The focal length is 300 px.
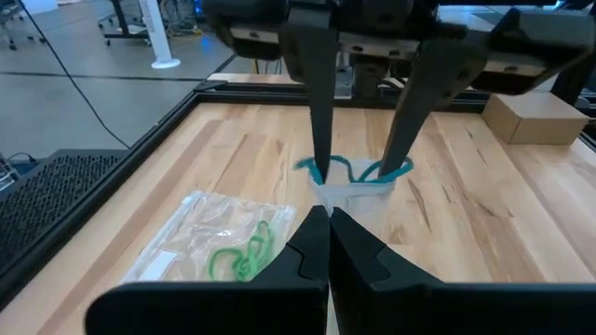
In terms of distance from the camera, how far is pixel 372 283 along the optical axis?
5.8 centimetres

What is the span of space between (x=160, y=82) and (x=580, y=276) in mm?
3207

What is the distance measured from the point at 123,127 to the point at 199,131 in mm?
1970

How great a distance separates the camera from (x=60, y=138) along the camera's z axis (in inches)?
82.47

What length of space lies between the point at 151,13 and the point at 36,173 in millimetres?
2852

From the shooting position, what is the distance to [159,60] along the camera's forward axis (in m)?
3.26

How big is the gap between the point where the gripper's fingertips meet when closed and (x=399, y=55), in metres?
0.11

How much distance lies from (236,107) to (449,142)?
42.5 centimetres

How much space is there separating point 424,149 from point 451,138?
66mm

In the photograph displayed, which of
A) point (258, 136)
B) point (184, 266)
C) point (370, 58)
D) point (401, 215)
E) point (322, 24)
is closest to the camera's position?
point (322, 24)

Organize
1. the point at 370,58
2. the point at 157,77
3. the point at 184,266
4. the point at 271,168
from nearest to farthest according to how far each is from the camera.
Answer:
the point at 370,58
the point at 184,266
the point at 271,168
the point at 157,77

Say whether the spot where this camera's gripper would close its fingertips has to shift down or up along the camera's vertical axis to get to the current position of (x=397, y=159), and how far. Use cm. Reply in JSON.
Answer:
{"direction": "up", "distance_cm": 2.5}

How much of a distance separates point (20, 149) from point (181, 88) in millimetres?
1246

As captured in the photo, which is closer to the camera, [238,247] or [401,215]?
[238,247]

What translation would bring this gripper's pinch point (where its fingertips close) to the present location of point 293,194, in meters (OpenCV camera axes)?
(-0.019, 0.014, 0.311)

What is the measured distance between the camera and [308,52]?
153mm

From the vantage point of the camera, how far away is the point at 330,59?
15.1cm

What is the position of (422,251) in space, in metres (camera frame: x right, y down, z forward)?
(0.136, 0.091, 0.336)

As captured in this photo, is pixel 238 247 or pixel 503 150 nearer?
pixel 238 247

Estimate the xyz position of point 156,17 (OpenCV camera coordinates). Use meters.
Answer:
(-1.446, -1.544, 3.011)

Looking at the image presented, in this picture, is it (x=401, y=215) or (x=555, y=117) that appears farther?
(x=555, y=117)

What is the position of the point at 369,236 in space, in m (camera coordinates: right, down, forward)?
(0.018, 0.017, 0.079)

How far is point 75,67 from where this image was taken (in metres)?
3.34

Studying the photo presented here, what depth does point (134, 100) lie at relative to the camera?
256.2cm

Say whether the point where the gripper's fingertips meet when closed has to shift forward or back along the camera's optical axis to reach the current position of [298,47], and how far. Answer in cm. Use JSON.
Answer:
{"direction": "forward", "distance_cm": 4.4}

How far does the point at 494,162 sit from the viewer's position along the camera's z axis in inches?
18.38

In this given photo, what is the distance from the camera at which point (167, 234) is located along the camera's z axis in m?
0.36
